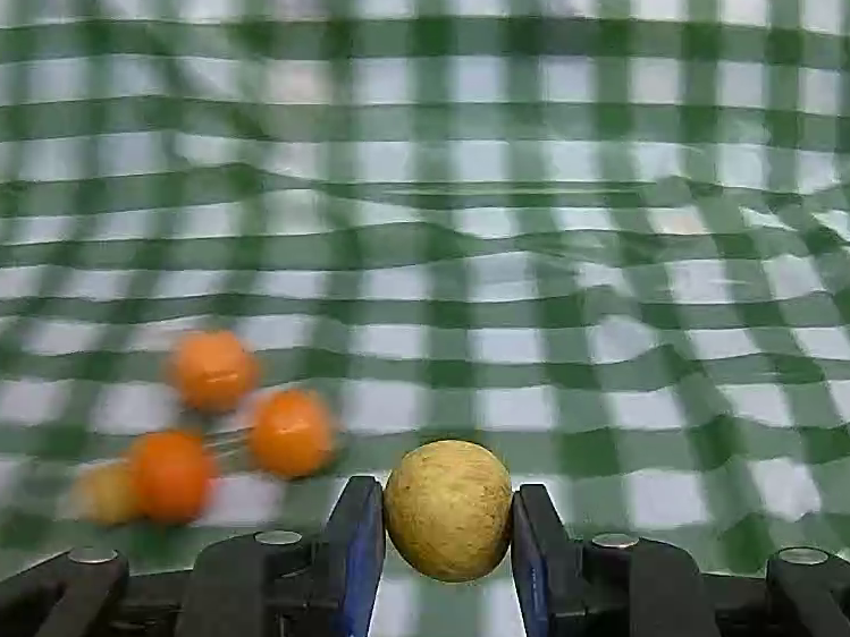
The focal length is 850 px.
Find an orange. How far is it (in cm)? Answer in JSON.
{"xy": [288, 435], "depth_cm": 34.3}
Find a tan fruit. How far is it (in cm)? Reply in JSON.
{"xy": [446, 492], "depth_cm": 12.7}
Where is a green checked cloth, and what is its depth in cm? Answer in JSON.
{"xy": [755, 98], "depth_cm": 54.6}
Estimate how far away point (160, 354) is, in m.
0.419
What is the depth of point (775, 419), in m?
0.375
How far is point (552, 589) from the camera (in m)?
0.098
